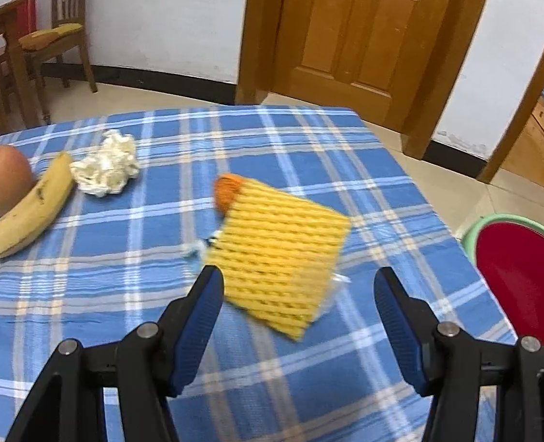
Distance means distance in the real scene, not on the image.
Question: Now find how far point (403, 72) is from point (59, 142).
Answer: 1459 millimeters

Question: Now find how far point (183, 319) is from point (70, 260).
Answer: 178 millimeters

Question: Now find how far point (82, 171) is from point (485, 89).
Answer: 1418 millimeters

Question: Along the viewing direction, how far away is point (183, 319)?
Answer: 87 millimeters

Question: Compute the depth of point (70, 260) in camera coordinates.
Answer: 201 millimeters

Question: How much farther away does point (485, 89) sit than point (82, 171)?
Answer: 720 millimeters

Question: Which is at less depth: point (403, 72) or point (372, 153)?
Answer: point (372, 153)

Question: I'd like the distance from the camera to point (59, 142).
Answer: 292 millimeters

